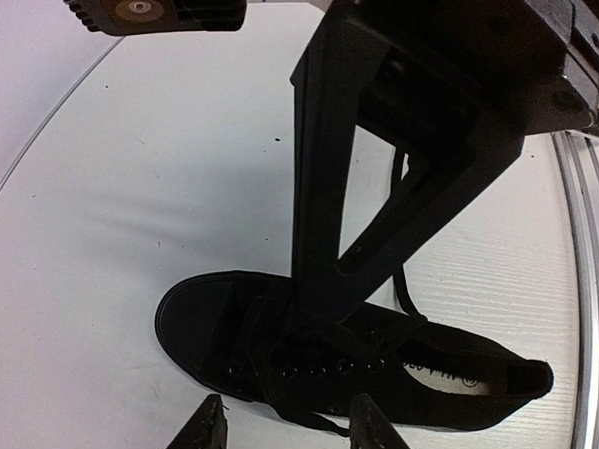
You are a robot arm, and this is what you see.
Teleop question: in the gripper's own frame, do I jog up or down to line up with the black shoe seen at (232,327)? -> Down.
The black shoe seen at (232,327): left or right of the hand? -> Left.
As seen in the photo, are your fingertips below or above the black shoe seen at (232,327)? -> Below.
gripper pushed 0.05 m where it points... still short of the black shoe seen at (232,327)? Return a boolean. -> True
